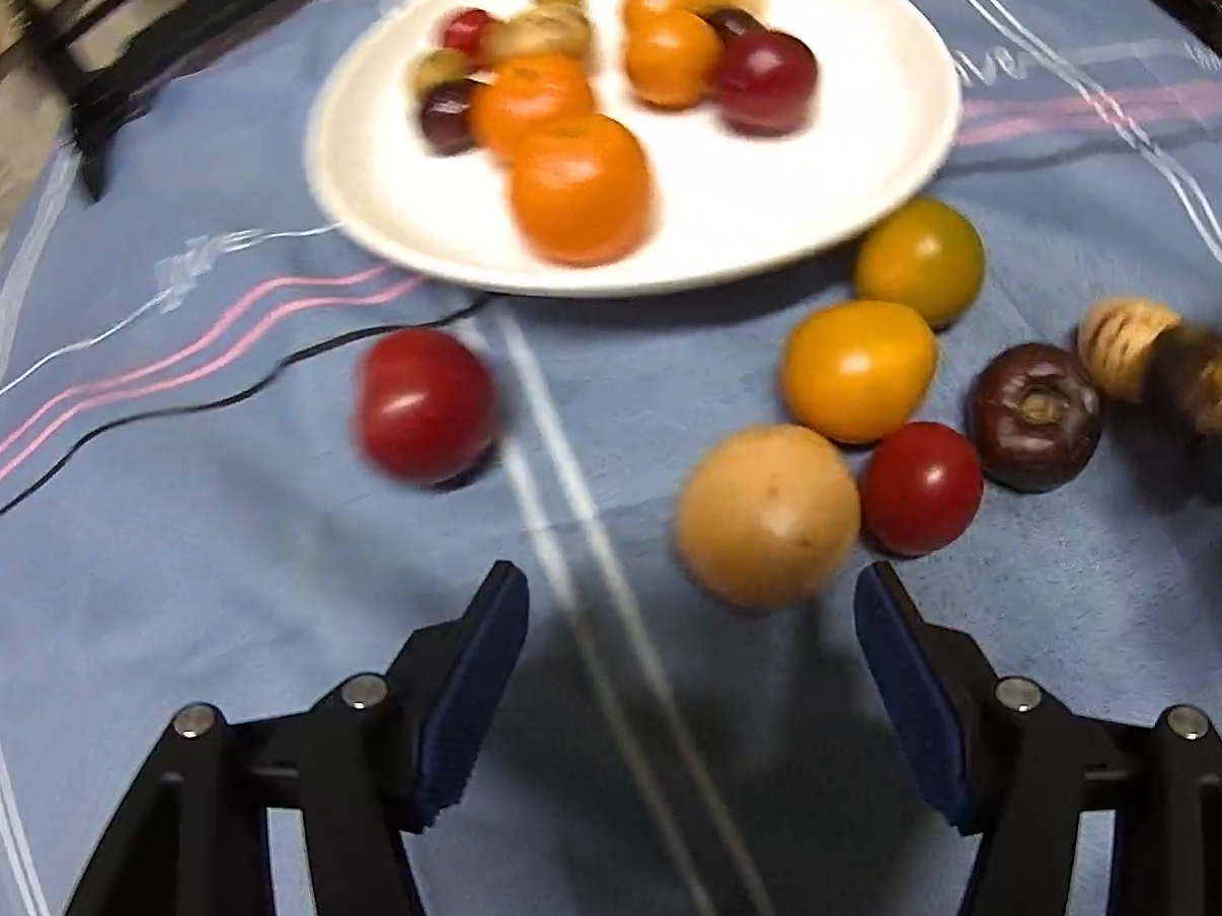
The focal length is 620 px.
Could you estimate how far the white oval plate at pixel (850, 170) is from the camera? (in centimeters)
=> 20.4 cm.
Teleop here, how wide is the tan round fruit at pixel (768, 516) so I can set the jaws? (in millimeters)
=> 40 mm.
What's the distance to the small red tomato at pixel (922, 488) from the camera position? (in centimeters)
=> 13.7 cm.
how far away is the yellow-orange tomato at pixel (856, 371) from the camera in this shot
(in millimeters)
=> 145 mm.
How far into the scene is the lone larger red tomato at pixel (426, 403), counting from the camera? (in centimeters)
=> 14.2 cm.
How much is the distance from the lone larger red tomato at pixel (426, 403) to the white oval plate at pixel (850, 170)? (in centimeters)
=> 15.9 cm.
